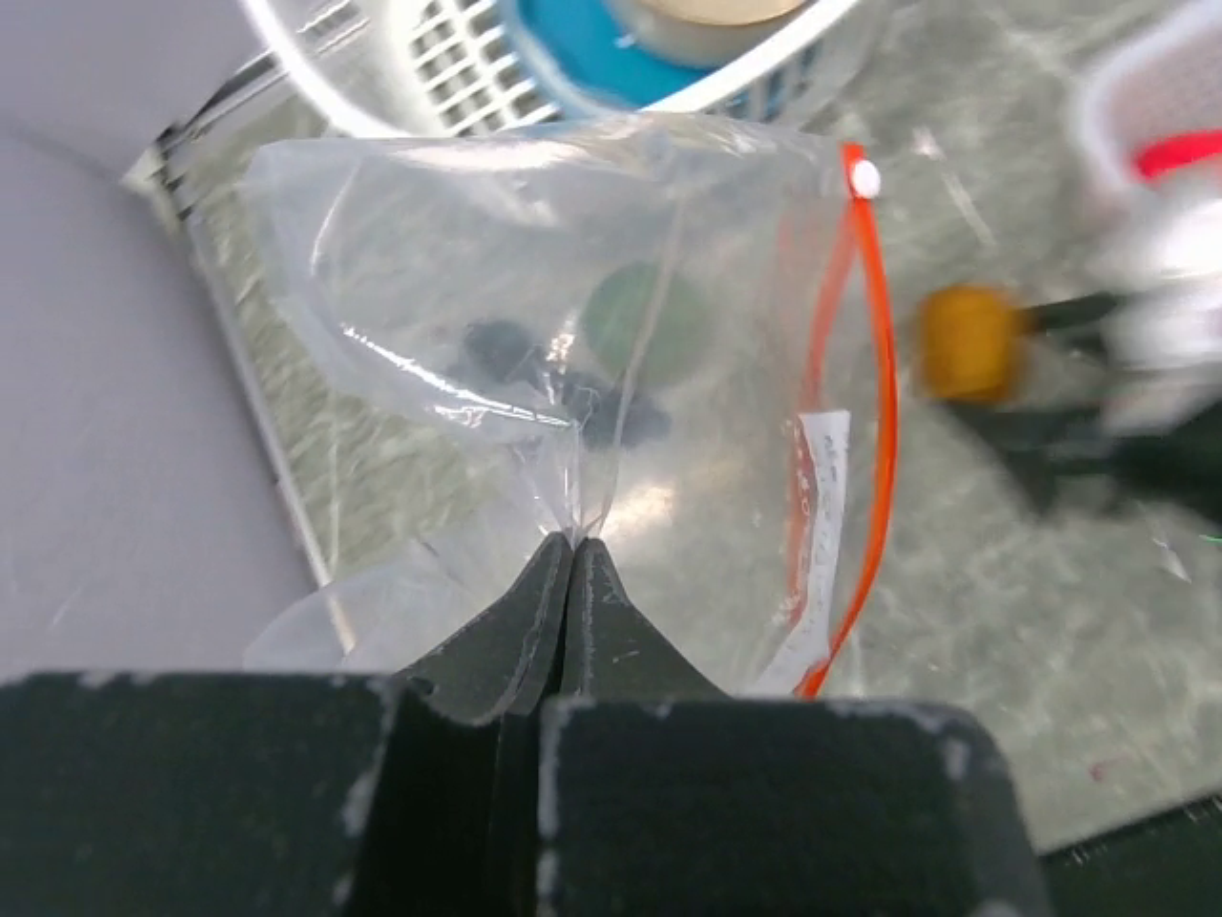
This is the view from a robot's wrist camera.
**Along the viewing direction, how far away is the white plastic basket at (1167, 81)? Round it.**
approximately 15 inches

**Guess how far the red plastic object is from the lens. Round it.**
approximately 16 inches

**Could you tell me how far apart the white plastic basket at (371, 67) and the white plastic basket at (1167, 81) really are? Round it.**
approximately 20 inches

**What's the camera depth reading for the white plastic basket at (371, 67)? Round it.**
approximately 22 inches

